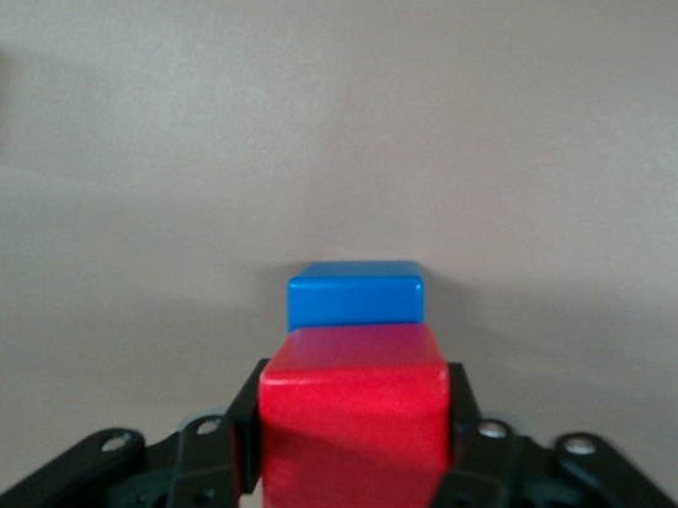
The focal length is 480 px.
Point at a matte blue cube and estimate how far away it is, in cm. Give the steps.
Location: (332, 293)
Edges: (288, 298), (422, 289)
Size in pixels = √((422 - 288)² + (298 - 289)²) = 134 px
Actual size ≈ 4.8 cm
Depth = focal length · actual size / size in pixels = 480 · 4.8 / 134 = 17.2 cm
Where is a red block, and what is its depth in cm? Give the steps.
Location: (353, 396)
Edges: (263, 419), (448, 414)
Size in pixels = √((448 - 263)² + (419 - 414)²) = 185 px
Actual size ≈ 4.9 cm
Depth = focal length · actual size / size in pixels = 480 · 4.9 / 185 = 12.7 cm
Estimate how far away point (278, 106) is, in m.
0.213
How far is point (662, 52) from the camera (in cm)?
21.3
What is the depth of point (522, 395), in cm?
21.8
